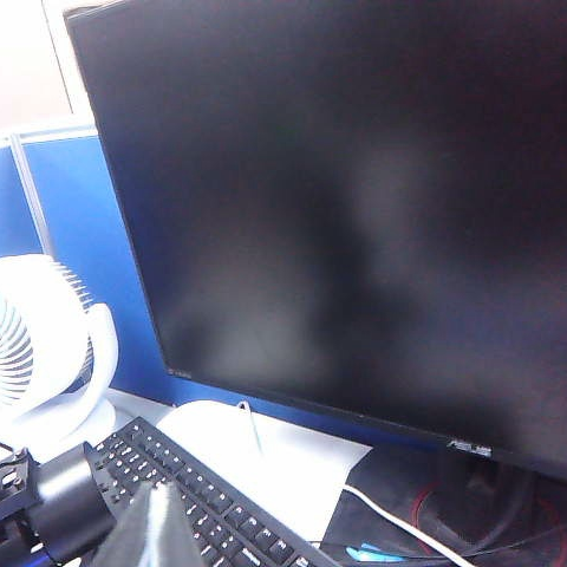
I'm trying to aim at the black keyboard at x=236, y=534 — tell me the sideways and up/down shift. 3.0 cm right, 36.9 cm down
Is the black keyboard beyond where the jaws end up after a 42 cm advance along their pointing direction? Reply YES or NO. NO
